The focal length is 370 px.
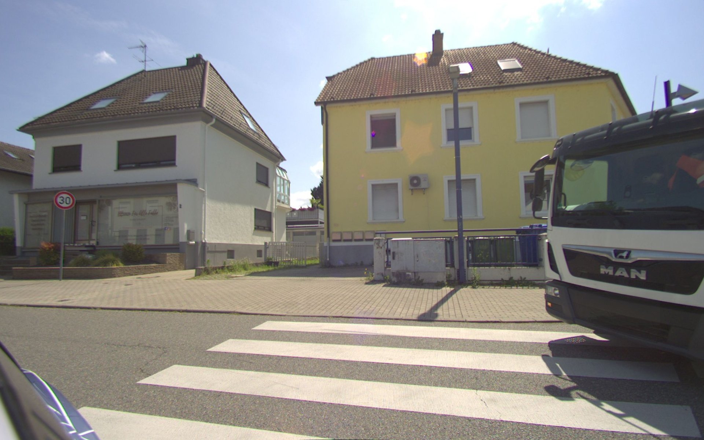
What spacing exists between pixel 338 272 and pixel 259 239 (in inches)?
450

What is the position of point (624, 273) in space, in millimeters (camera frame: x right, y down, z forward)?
(3071, 588, 4037)

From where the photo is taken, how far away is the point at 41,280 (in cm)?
1251

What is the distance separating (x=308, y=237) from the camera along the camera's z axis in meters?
40.3

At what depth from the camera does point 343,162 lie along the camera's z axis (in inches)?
635

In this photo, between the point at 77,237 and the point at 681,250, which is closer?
the point at 681,250

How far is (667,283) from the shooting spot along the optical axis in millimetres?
3592

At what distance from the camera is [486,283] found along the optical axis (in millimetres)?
9334

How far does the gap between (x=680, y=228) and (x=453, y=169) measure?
1210 cm

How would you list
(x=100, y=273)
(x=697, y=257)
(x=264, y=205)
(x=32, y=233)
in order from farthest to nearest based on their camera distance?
(x=264, y=205) > (x=32, y=233) > (x=100, y=273) > (x=697, y=257)

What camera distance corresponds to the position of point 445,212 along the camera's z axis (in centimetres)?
1517

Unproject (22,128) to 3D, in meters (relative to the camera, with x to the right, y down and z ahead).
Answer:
(-17.38, -4.70, 19.61)

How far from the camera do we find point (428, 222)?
15.3 meters

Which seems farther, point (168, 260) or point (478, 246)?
point (168, 260)

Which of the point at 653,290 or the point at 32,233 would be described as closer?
the point at 653,290

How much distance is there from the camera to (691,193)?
173 inches

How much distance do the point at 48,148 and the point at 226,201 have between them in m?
9.92

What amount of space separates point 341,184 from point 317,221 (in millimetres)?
24370

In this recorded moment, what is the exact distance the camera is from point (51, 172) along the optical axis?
19551mm

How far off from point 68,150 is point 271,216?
11.9 m

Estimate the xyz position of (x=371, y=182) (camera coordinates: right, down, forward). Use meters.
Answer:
(1.10, -1.53, 15.84)

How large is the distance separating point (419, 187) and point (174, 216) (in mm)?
11160

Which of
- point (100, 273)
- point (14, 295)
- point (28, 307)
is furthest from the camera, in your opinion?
point (100, 273)
